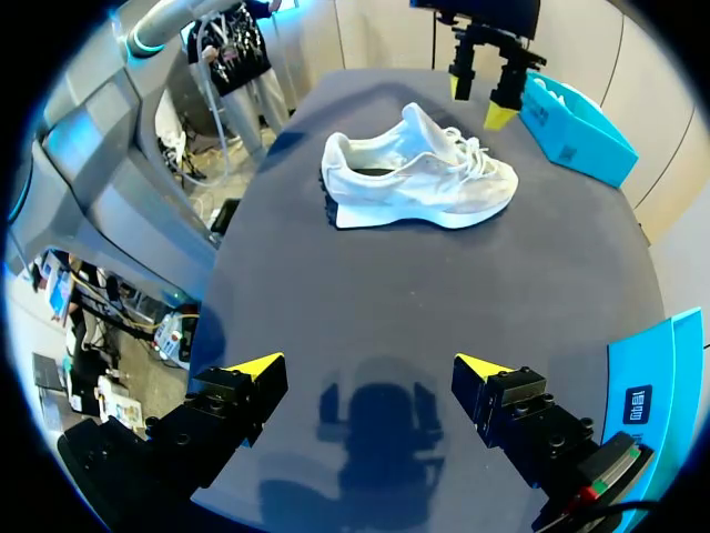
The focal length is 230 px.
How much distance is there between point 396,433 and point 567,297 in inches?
11.82

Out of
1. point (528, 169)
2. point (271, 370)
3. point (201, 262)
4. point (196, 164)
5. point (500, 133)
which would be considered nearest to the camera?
point (271, 370)

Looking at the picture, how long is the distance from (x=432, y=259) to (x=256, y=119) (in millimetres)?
1611

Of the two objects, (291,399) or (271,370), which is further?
(291,399)

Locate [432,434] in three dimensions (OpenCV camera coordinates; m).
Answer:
(0.068, 0.178, 0.207)

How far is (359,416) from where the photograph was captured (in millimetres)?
223

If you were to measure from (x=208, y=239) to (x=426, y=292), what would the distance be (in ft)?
2.25

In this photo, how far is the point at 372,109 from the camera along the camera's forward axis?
1.569 feet

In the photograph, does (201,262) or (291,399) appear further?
(201,262)

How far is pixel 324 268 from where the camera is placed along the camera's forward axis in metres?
0.30

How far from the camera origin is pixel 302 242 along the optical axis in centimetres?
32.3

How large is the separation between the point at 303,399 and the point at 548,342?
1.040 ft

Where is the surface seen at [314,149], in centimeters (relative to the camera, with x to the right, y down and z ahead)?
(-11.3, -25.1, 41.7)

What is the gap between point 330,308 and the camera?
27.9cm

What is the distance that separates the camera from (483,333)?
250mm

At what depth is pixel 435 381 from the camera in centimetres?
23.3

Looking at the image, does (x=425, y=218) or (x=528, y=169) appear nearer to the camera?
(x=425, y=218)

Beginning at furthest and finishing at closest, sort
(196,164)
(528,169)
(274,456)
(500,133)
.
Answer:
(196,164)
(500,133)
(528,169)
(274,456)

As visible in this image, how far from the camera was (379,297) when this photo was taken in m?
0.28

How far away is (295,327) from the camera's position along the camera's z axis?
0.894 feet

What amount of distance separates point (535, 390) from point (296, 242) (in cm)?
32.2

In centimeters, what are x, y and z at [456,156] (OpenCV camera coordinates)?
(10.8, -14.6, 25.1)

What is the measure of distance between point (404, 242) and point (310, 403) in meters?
0.23
